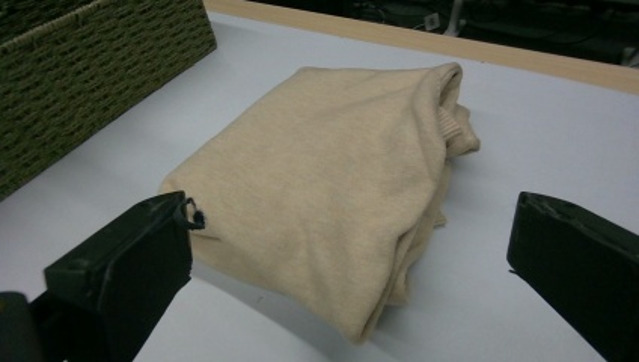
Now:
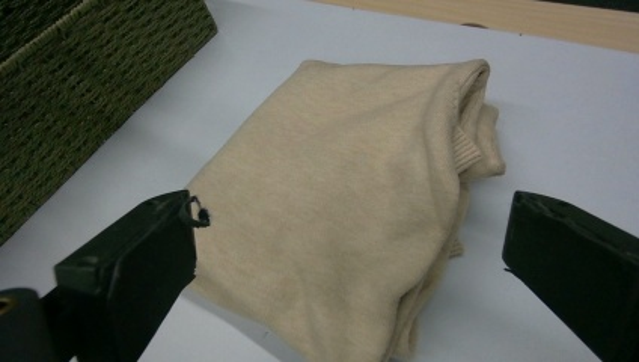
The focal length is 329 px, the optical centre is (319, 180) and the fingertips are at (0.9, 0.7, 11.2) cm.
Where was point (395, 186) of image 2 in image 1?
[389, 152]
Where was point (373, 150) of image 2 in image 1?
[367, 126]
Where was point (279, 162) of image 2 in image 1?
[281, 136]
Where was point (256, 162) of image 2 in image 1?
[260, 136]
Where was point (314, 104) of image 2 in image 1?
[312, 96]
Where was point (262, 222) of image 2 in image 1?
[267, 182]
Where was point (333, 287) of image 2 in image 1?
[335, 235]
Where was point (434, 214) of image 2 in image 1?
[425, 169]
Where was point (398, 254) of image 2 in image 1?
[393, 206]
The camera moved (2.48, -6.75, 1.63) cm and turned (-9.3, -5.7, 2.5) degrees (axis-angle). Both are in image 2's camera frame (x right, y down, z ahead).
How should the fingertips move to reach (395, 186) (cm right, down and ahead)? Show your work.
Same point in image 1: (389, 152)
Lens distortion: small
Without the rotation = (389, 152) rotated by (9.3, 5.7, -2.5) degrees = (424, 91)
Parallax in y = 91 - 186 = -95 px
Pixels from centre = 91 - 180 = -89 px
Depth = (focal length * move down - pixels from centre * move ahead) / parallax = (329 * (-6.75) - (-89) * 1.63) / (-95) = (-2220.75 - (-145.07)) / (-95) = -2075.68 / (-95) = 21.8 cm
Right of the camera = (x - centre x) * depth / focal length = (395 - 319) * 21.8 / 329 = 5.0 cm
Down from the camera = (y - centre y) * depth / focal length = (186 - 180) * 21.8 / 329 = 0.4 cm
From the fingertips = (right, down, depth) - fingertips = (5.0, 0.4, 21.8) - (0.9, 0.7, 11.2) = (4.1, -0.3, 10.6) cm
If I closed now, would that point be between the fingertips? no
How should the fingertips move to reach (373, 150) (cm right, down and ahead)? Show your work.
Same point in image 1: (367, 126)
Lens distortion: small
Without the rotation = (367, 126) rotated by (9.3, 5.7, -2.5) degrees = (400, 64)
Parallax in y = 64 - 150 = -86 px
Pixels from centre = 64 - 180 = -116 px
Depth = (focal length * move down - pixels from centre * move ahead) / parallax = (329 * (-6.75) - (-116) * 1.63) / (-86) = (-2220.75 - (-189.08)) / (-86) = -2031.67 / (-86) = 23.6 cm
Right of the camera = (x - centre x) * depth / focal length = (373 - 319) * 23.6 / 329 = 3.9 cm
Down from the camera = (y - centre y) * depth / focal length = (150 - 180) * 23.6 / 329 = -2.2 cm
From the fingertips = (right, down, depth) - fingertips = (3.9, -2.2, 23.6) - (0.9, 0.7, 11.2) = (3.0, -2.9, 12.4) cm
If I closed now, would that point be between the fingertips? no
